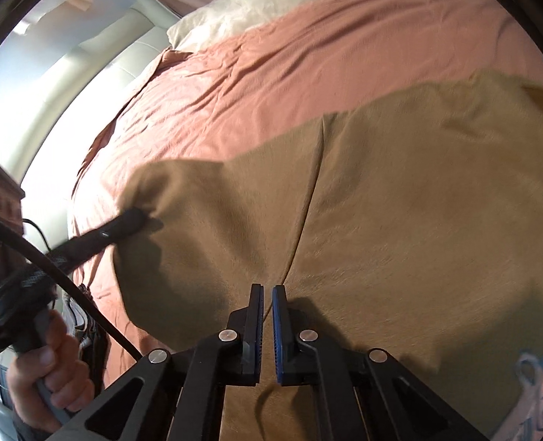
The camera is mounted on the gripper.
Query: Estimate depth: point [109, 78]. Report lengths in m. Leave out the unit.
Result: 0.688
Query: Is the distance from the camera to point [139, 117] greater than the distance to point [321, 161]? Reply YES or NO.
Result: YES
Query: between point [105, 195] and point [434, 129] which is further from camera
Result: point [105, 195]
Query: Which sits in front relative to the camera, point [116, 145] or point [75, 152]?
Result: point [116, 145]
